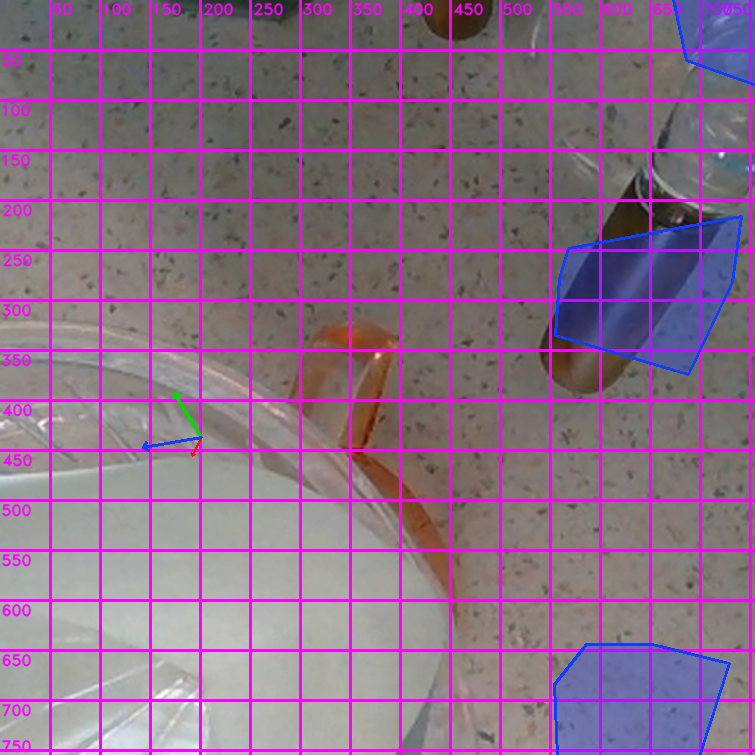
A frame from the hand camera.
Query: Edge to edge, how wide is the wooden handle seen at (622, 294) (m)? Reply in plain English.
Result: Width-wise, the wooden handle seen at (622, 294) comes in at 0.020 m.
